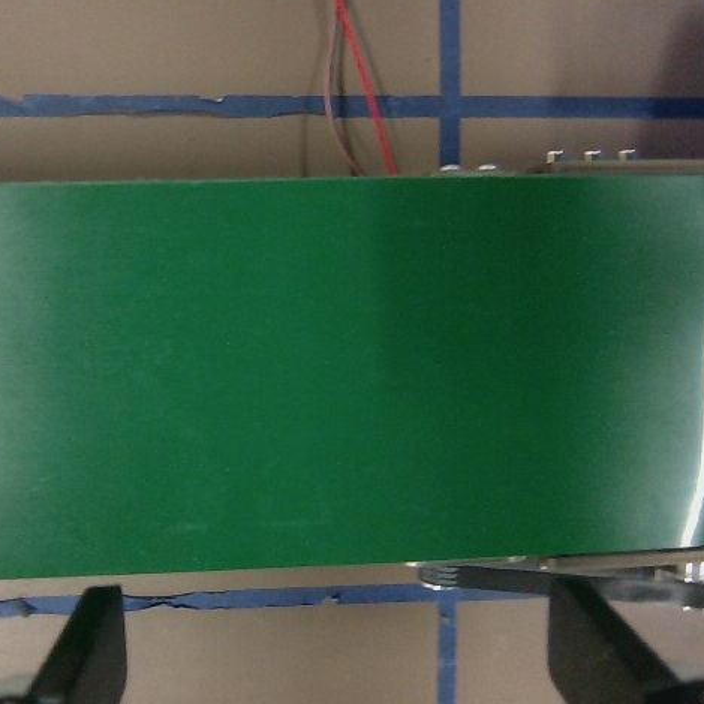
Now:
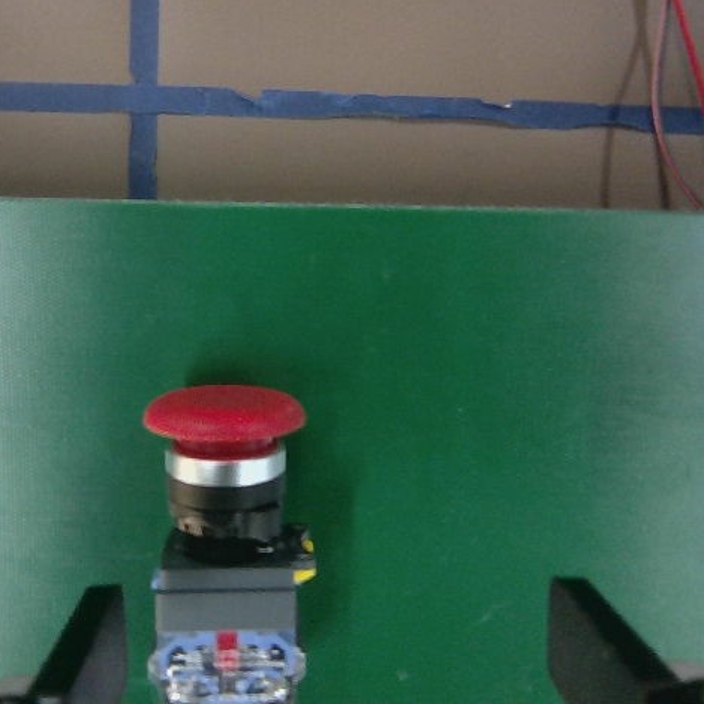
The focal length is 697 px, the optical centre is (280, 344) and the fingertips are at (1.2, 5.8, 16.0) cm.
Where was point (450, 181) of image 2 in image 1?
[174, 160]
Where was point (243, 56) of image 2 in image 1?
[6, 69]
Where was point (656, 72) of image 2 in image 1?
[329, 68]
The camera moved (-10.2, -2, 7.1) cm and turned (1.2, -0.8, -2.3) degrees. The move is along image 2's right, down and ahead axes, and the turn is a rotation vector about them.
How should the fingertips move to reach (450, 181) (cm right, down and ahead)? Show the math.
Match in image 1: (174, 160)
Lens distortion: small
Without the rotation = (174, 160) rotated by (-1.2, 0.8, 2.3) degrees = (192, 172)
Disparity in x = 192 - 450 = -258 px
Pixels from centre = 192 - 280 = -88 px
Depth = (focal length * move right - pixels from centre * move ahead) / disparity = (697 * (-10.2) - (-88) * 7.1) / (-258) = (-7109.4 - (-624.8)) / (-258) = -6484.6 / (-258) = 25.1 cm
Right of the camera = (x - centre x) * depth / focal length = (450 - 280) * 25.1 / 697 = 6.1 cm
Down from the camera = (y - centre y) * depth / focal length = (181 - 344) * 25.1 / 697 = -5.9 cm
From the fingertips = (right, down, depth) - fingertips = (6.1, -5.9, 25.1) - (1.2, 5.8, 16.0) = (4.9, -11.7, 9.1) cm
Is that point where the fingertips would close? no
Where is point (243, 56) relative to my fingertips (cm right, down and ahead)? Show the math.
Match in image 1: (6, 69)
Lens distortion: small
Without the rotation = (6, 69) rotated by (-1.2, 0.8, 2.3) degrees = (30, 77)
Disparity in x = 30 - 243 = -213 px
Pixels from centre = 30 - 280 = -250 px
Depth = (focal length * move right - pixels from centre * move ahead) / disparity = (697 * (-10.2) - (-250) * 7.1) / (-213) = (-7109.4 - (-1775)) / (-213) = -5334.4 / (-213) = 25.0 cm
Right of the camera = (x - centre x) * depth / focal length = (243 - 280) * 25.0 / 697 = -1.3 cm
Down from the camera = (y - centre y) * depth / focal length = (56 - 344) * 25.0 / 697 = -10.3 cm
From the fingertips = (right, down, depth) - fingertips = (-1.3, -10.3, 25.0) - (1.2, 5.8, 16.0) = (-2.5, -16.1, 9.0) cm
Is that point where the fingertips would close? no
